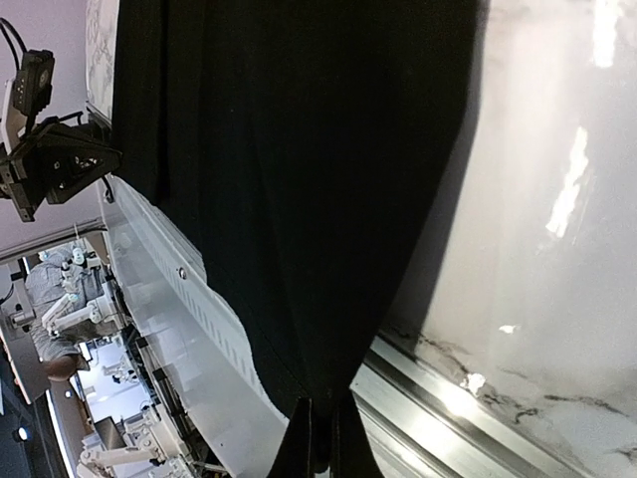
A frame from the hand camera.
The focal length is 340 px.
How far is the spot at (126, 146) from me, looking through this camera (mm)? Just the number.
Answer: 250
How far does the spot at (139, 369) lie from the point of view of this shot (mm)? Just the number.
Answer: 3089
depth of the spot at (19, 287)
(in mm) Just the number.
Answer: 704
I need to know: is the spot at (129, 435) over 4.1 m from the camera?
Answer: no
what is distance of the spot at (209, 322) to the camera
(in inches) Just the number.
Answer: 9.6
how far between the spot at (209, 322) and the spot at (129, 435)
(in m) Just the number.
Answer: 3.264
